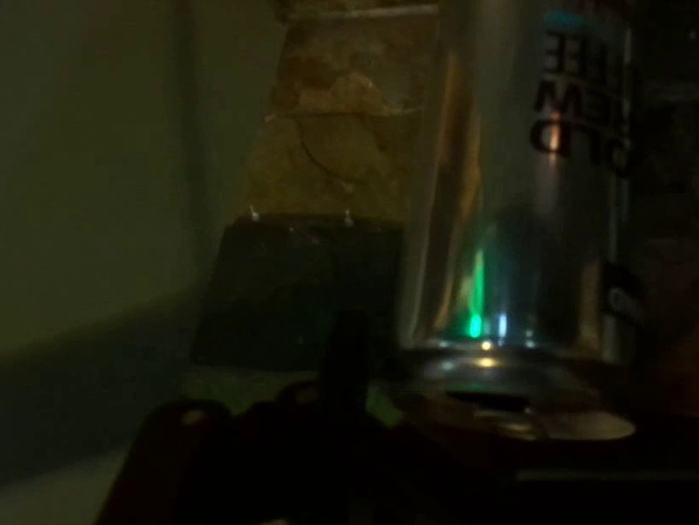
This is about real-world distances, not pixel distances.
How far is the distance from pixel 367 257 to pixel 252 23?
0.437 feet

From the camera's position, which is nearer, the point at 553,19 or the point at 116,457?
the point at 553,19

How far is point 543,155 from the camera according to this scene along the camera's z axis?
12.9 centimetres

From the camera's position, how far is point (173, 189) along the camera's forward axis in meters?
0.254

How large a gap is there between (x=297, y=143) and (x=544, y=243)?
5.17 inches

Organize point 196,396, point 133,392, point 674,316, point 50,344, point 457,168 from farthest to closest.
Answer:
point 50,344
point 133,392
point 196,396
point 674,316
point 457,168

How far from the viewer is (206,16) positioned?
28.8cm

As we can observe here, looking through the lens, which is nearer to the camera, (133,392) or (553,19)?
(553,19)

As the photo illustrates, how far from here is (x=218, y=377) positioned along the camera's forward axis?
7.92 inches

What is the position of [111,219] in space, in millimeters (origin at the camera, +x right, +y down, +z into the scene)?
(-92, -17, 258)

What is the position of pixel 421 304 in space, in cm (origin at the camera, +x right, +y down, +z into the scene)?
(1.5, 0.9, 13.0)

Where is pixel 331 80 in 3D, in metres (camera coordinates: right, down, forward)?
(-0.007, -0.070, 0.243)

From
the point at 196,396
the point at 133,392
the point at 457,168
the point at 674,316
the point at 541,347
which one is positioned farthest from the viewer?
the point at 133,392

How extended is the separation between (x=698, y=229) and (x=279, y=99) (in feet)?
0.513

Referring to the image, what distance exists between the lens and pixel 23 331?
24.9cm

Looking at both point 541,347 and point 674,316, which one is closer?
point 541,347

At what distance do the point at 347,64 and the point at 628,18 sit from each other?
0.119 meters

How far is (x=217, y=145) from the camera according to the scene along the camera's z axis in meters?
0.256

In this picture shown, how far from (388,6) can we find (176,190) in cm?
10.9

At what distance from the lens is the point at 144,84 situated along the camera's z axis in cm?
28.4

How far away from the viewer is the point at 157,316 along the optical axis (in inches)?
9.13

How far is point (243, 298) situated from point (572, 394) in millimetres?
121

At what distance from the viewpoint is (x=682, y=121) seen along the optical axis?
0.188m
